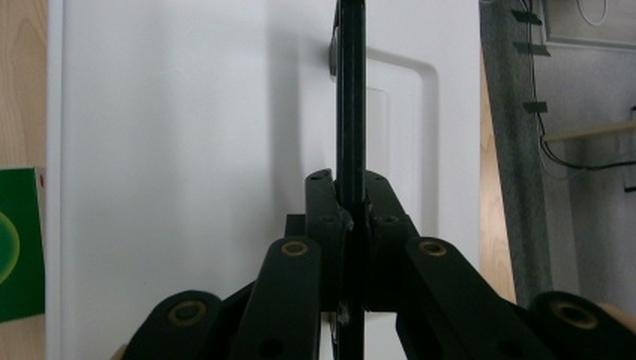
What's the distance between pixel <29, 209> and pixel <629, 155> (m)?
2.17 m
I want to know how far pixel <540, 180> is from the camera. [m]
1.34 m
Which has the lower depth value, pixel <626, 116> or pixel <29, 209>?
pixel <29, 209>
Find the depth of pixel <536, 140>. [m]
1.35 m
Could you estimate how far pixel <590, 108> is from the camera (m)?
1.49 m
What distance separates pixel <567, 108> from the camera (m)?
1.43 m
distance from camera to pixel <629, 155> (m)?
1.56 m
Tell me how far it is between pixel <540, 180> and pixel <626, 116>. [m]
0.70 m
